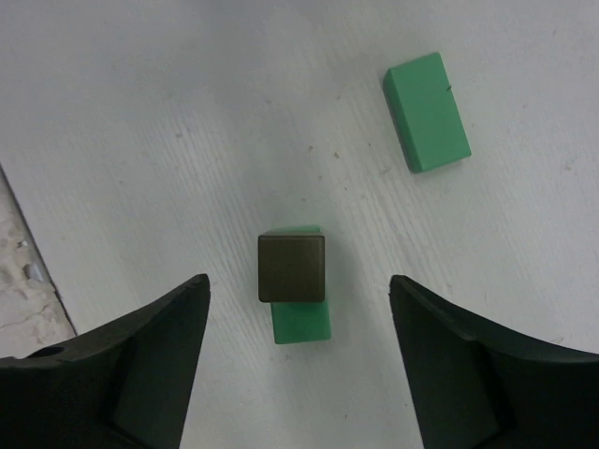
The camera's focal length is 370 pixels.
The real-world distance between pixel (41,64) and pixel (150,19) is approximately 0.069 meters.
From the viewpoint of this photo, pixel (181,81) is 0.213 meters away.
The straight-line distance between pixel (326,172) and pixel (181,81) is 0.100 meters.
The distance between the camera and pixel (150,19) comes out to 0.212 meters.
Of pixel (442,79) and pixel (323,273), the one sitting further away is pixel (442,79).
